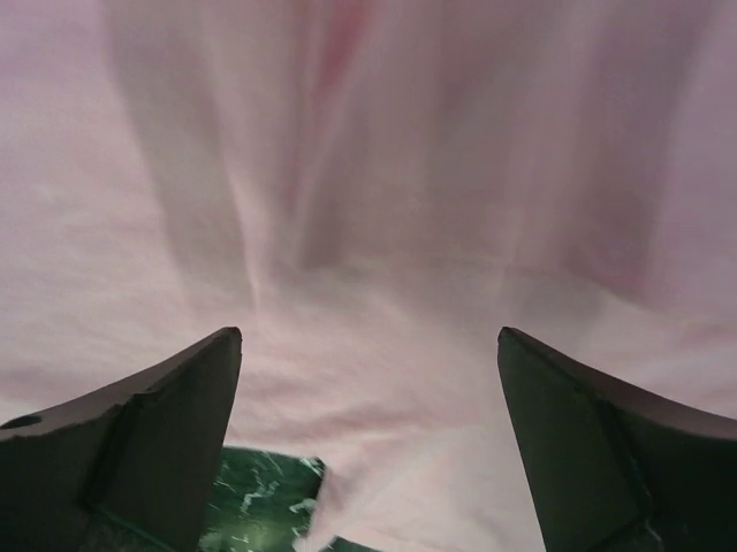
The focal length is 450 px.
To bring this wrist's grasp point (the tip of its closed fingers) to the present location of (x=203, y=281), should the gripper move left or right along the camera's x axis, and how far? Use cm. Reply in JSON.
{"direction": "left", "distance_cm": 5.8}

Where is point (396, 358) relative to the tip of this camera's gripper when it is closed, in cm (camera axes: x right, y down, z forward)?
(1.1, 1.0, 2.2)

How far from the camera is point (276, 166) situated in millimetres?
131

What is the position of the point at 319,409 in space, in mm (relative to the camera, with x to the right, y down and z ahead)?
(-23, 54, 190)

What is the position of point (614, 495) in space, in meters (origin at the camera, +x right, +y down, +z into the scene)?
(0.043, 0.038, 0.079)

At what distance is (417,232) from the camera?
0.456 feet

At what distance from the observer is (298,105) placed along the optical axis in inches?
4.75

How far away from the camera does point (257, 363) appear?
18.0cm

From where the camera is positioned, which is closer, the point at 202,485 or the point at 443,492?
the point at 202,485

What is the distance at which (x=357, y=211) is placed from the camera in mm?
137

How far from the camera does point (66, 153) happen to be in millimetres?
136

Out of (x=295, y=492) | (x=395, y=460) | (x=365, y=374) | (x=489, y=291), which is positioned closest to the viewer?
(x=489, y=291)

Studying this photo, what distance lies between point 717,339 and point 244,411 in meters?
0.184

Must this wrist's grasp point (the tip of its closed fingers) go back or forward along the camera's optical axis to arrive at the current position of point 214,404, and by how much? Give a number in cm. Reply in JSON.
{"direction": "back", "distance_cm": 2.5}

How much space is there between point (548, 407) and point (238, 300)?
10.8cm

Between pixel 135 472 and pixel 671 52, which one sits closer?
pixel 135 472

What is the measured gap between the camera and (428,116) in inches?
4.68

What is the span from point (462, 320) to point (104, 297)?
13.3 cm

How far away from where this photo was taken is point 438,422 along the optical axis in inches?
7.52

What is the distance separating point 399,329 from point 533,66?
0.093m

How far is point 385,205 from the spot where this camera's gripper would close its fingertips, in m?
0.045

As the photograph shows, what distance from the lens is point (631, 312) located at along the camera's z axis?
15.1cm

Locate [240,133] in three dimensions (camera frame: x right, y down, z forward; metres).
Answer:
(-0.038, -0.042, 0.127)

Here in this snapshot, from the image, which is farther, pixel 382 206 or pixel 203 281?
pixel 203 281

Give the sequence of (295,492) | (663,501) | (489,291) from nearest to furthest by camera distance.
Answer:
(663,501) < (489,291) < (295,492)

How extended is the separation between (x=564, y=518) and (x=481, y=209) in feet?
0.268
